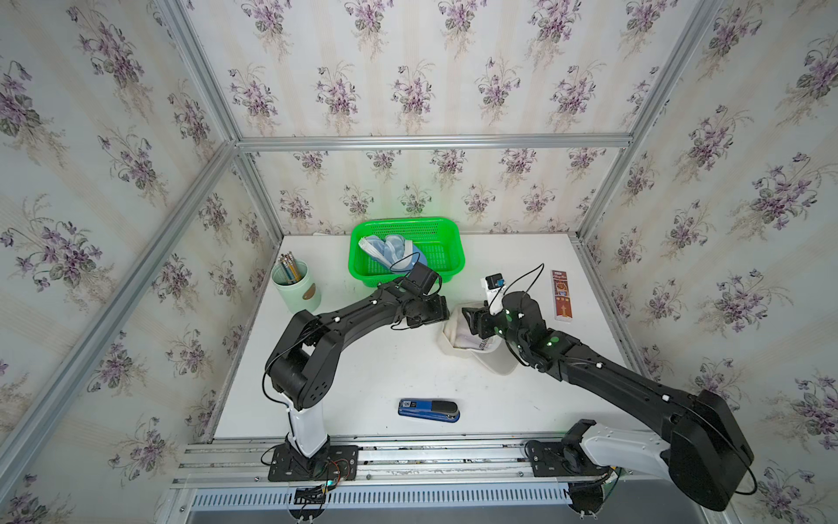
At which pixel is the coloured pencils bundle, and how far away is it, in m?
(290, 270), 0.922 m
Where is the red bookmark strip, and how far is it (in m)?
(562, 303), 1.022 m
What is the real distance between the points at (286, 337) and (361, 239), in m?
0.620
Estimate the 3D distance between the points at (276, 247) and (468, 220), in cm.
75.6
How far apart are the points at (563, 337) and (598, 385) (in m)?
0.108
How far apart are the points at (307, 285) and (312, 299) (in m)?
0.061
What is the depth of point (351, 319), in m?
0.540
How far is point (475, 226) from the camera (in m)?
1.243
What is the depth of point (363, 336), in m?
0.587
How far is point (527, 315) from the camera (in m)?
0.597
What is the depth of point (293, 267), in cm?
92.7
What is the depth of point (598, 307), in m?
1.029
